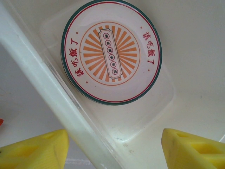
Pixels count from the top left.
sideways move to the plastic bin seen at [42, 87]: Left by 42 millimeters
